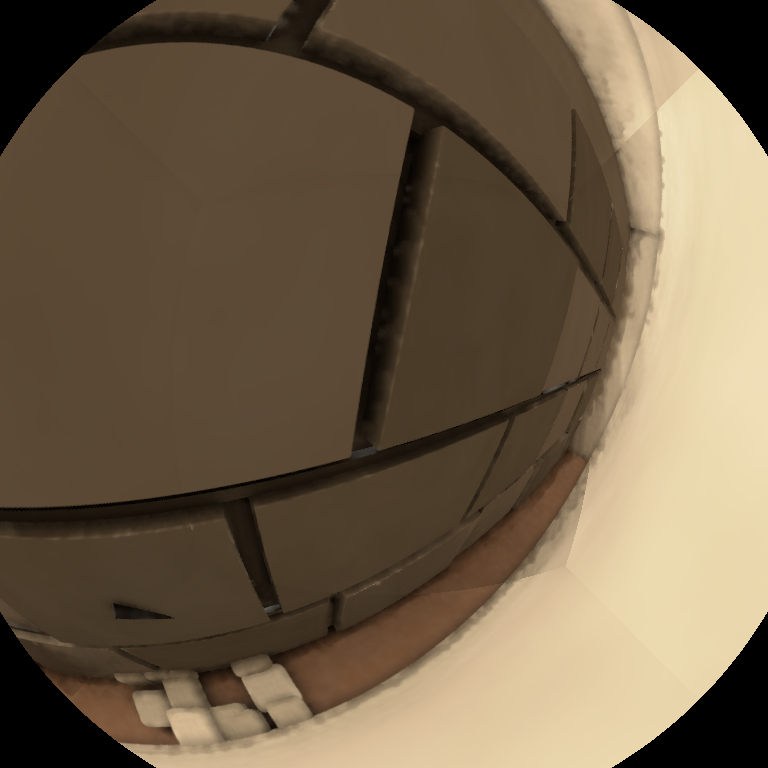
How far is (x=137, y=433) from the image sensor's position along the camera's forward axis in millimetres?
122

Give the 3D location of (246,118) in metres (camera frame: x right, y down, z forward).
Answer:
(-0.079, -0.152, 0.085)

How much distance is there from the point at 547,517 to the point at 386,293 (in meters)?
1.447

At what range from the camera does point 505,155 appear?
21.6 cm

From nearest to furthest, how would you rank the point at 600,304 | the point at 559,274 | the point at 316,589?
the point at 316,589
the point at 559,274
the point at 600,304

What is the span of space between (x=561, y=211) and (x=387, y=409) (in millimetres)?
439

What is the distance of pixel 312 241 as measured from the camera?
5.87 inches

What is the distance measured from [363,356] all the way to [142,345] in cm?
16.0

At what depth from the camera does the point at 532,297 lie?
13.58 inches

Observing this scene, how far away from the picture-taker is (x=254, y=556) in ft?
0.890

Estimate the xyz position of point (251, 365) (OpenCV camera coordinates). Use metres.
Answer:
(-0.086, -0.012, 0.160)

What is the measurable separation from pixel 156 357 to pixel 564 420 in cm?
133.8

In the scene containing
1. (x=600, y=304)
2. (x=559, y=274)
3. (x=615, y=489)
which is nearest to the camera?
(x=615, y=489)

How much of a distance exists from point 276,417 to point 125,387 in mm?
111

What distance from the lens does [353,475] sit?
0.284 meters

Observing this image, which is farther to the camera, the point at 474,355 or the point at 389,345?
the point at 474,355

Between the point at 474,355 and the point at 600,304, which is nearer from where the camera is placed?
the point at 474,355

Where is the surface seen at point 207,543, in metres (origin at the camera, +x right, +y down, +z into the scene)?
(-0.167, 0.151, 0.184)

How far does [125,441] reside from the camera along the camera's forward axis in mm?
117

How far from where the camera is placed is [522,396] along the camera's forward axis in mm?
470

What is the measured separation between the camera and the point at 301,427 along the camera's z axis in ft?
0.668

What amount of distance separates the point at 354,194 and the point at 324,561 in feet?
1.379

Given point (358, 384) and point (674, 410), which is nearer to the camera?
point (674, 410)
